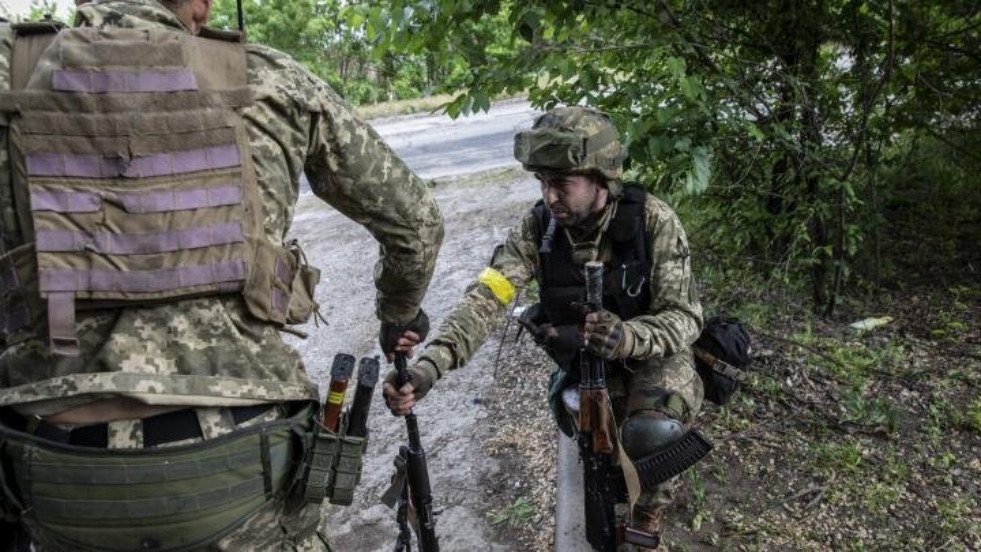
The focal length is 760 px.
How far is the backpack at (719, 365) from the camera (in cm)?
331.2
